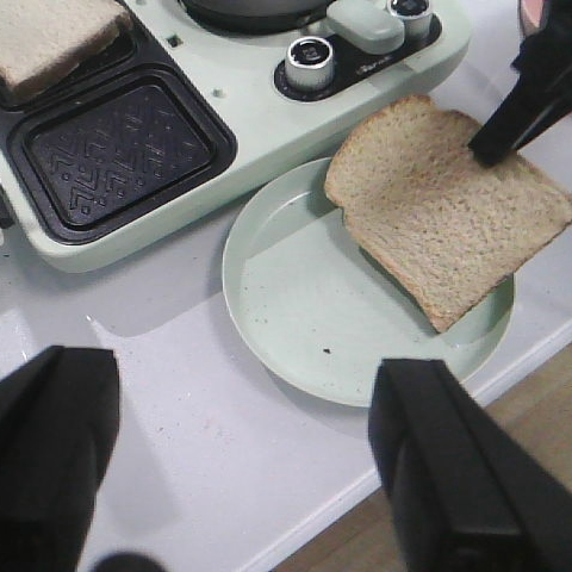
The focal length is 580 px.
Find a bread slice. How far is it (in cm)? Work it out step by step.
Location: (448, 223)
Edges: (372, 116), (513, 271)
Size in the image = √((513 - 372)² + (271 - 116)²) = 210 px
Real size ≈ 13.4 cm
Distance from the camera = focal length × real size / size in the image = 580 × 13.4 / 210 = 37.0 cm
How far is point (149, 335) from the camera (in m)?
0.387
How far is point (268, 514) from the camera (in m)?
0.327
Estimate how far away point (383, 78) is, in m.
0.408
